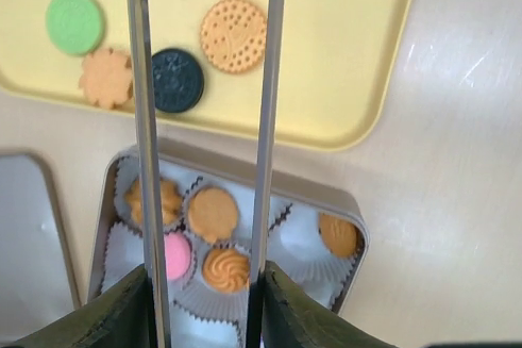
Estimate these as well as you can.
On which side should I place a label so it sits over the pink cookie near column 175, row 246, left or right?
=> left
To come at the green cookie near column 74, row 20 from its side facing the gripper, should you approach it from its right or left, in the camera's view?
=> right
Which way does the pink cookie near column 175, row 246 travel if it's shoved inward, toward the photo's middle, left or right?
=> right
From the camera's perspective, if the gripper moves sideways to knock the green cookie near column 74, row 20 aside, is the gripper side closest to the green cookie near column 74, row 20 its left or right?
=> left
